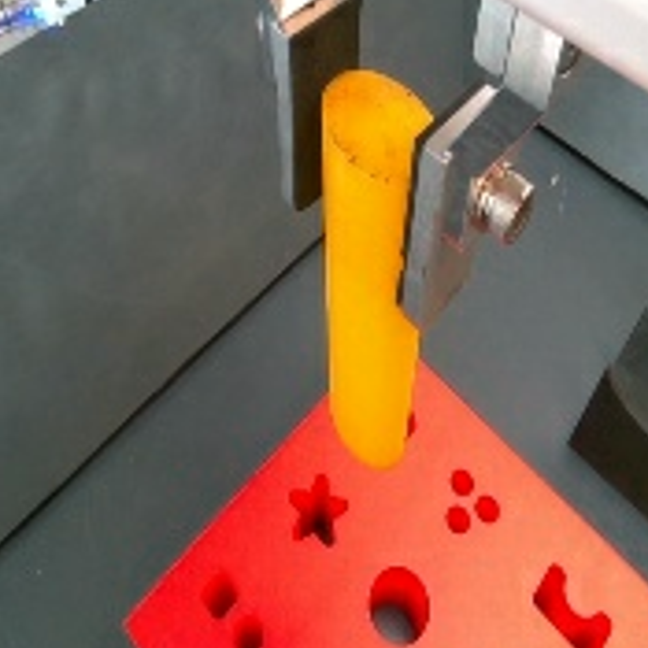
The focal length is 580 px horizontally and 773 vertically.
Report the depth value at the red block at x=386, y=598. 368 millimetres.
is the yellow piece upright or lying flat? Upright
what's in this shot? A yellow rounded peg held upright by metal gripper fingers near a red board with variously shaped holes, on a dark grey surface.
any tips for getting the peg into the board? Align it with its matching hole before lowering
